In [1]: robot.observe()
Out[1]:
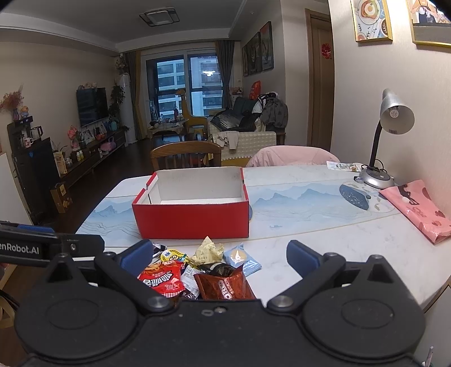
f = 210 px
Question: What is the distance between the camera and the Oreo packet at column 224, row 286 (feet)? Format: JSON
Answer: {"value_ft": 1.1}

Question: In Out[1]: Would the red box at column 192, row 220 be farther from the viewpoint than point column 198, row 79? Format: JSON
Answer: {"value": false}

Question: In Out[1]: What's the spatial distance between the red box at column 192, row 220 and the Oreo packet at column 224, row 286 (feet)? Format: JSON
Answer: {"value_ft": 0.7}

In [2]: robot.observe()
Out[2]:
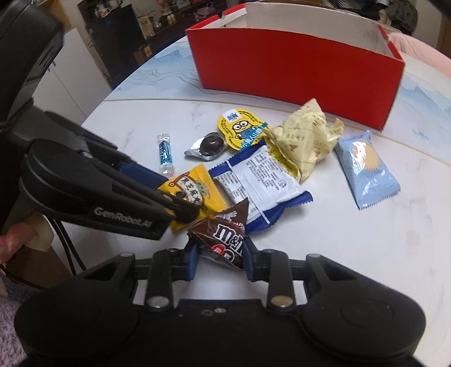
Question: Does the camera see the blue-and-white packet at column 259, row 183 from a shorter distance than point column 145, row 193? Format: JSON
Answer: {"value": false}

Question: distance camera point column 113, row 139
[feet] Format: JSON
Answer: {"value_ft": 1.0}

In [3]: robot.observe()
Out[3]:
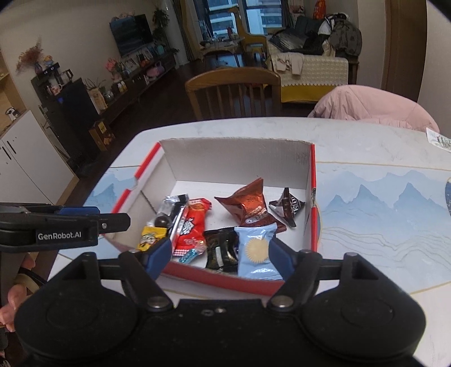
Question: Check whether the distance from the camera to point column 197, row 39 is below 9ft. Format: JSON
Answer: {"value": false}

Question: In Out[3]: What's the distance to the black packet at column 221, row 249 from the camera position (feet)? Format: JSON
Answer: {"value_ft": 1.0}

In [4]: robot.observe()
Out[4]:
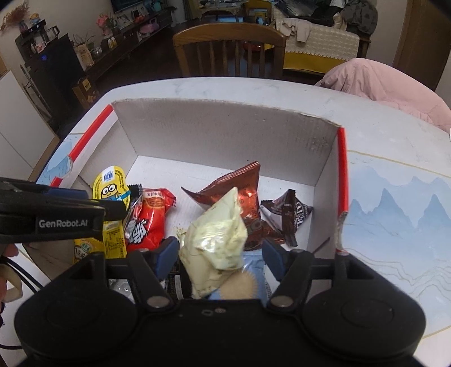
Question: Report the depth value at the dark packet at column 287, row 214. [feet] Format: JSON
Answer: {"value_ft": 0.7}

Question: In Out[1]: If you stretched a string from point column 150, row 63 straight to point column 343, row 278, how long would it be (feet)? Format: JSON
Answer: {"value_ft": 19.1}

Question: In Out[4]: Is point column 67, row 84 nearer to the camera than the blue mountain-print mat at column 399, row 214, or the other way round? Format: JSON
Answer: {"value": "blue mountain-print mat at column 399, row 214"}

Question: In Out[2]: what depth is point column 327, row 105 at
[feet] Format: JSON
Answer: {"value_ft": 0.8}

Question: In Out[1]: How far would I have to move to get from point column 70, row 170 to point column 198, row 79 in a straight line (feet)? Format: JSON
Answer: {"value_ft": 12.5}

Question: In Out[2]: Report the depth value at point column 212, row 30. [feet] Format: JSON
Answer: {"value_ft": 0.7}

